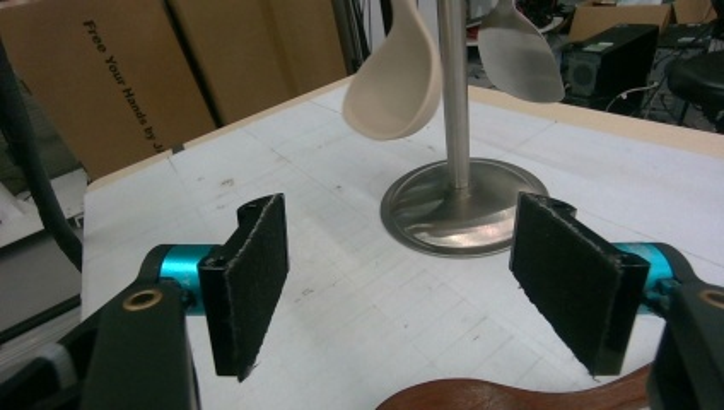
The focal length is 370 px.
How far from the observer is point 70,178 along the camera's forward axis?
7.047 feet

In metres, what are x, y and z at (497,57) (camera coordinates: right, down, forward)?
(0.110, -0.120, 0.302)

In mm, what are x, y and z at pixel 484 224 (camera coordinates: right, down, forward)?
(97, 16, 298)

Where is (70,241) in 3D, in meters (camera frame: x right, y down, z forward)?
(-0.311, 0.040, 0.392)

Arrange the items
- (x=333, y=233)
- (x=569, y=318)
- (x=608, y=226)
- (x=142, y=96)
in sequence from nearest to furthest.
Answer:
(x=569, y=318), (x=608, y=226), (x=333, y=233), (x=142, y=96)

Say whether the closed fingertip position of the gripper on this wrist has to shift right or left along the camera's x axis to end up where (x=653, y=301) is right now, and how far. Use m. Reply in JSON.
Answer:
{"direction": "right", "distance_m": 0.045}

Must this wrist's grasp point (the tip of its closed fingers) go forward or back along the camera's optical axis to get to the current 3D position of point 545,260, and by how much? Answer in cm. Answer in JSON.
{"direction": "back", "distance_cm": 2.6}

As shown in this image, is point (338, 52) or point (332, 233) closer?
point (332, 233)

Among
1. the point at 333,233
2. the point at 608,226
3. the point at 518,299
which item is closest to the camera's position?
the point at 518,299

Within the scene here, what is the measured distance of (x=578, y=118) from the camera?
0.432 meters

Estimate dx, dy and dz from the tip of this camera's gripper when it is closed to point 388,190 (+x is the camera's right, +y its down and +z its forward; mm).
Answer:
(17, -20, 260)

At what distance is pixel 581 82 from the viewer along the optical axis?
1484 millimetres

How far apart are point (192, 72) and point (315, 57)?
24.70 inches

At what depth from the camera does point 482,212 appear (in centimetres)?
30.7

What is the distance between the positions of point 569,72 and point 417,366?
165.7cm

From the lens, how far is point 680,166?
31.7cm

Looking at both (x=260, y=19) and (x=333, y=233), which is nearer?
(x=333, y=233)

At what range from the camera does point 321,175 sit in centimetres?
43.2

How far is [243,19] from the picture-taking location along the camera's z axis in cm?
173.2

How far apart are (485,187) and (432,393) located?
0.642ft

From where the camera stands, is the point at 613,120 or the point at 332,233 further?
the point at 613,120

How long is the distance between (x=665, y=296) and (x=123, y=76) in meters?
2.022

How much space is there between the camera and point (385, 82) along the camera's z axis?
28.6cm

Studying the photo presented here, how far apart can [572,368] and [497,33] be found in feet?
0.781

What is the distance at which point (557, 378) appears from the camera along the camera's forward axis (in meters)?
0.197

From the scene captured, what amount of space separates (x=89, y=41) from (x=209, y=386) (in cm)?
184.3

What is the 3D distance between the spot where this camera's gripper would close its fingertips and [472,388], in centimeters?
12.5
